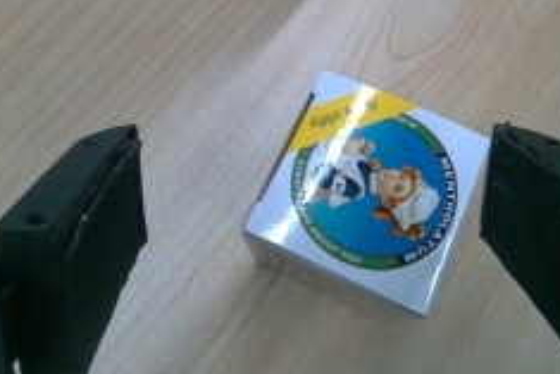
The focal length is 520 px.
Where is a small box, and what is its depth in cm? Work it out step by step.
Location: (358, 210)
Opposite edges: (280, 160), (459, 225)
Apparent size = √((459 - 280)² + (225 - 160)²) = 190 px
Physical size ≈ 4.5 cm
Depth = focal length · physical size / apparent size = 520 · 4.5 / 190 = 12.3 cm
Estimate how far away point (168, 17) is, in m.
0.205
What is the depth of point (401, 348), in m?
0.162
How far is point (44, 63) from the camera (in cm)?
19.9
